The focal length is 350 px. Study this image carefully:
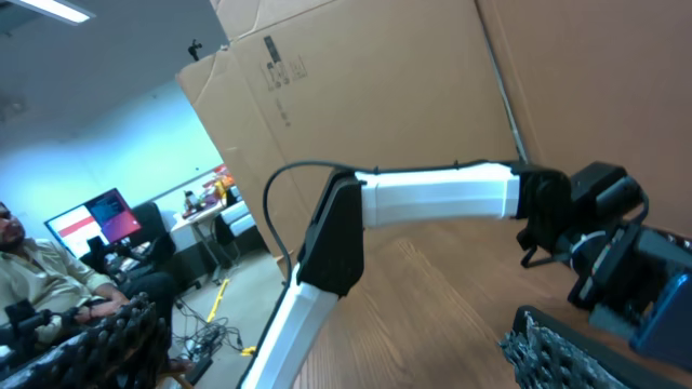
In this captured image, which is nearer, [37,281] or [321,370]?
[321,370]

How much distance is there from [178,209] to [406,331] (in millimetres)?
3283

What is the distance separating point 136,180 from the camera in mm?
3318

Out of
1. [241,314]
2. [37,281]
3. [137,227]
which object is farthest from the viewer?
[241,314]

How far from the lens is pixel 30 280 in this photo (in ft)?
4.886

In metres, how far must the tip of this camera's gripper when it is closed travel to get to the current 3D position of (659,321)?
0.329

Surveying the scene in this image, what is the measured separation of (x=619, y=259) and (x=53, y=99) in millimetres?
3996

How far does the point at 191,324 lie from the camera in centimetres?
283.4

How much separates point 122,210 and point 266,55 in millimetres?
2068

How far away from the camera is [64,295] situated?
1.550 m

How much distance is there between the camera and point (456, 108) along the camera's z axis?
99.4 centimetres

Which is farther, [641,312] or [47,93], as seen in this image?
[47,93]

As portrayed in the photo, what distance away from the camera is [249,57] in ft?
2.889

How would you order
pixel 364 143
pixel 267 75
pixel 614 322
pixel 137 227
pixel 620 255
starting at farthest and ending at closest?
1. pixel 137 227
2. pixel 364 143
3. pixel 267 75
4. pixel 614 322
5. pixel 620 255

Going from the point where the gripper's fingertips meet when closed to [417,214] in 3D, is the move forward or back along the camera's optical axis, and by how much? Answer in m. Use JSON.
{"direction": "forward", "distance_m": 0.292}

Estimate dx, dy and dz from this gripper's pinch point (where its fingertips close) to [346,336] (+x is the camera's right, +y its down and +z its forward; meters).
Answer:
(0.008, 0.272, 0.654)

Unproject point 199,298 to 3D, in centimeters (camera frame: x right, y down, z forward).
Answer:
(-136.7, 100.8, 333.4)

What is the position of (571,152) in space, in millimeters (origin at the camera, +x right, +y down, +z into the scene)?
(513, -91, 781)

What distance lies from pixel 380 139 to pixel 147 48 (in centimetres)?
309.6

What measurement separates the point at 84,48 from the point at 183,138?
1.085 meters

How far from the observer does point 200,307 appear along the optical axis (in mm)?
3140

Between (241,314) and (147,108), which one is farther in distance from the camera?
(147,108)

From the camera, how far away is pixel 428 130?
0.994m

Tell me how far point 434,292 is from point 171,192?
324.9cm

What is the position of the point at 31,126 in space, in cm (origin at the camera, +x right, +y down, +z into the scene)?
(-270.9, -57.8, 302.7)

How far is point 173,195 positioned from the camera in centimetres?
342.3

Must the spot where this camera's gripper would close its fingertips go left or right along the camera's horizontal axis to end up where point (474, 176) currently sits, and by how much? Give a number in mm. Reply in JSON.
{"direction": "right", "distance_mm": 146}
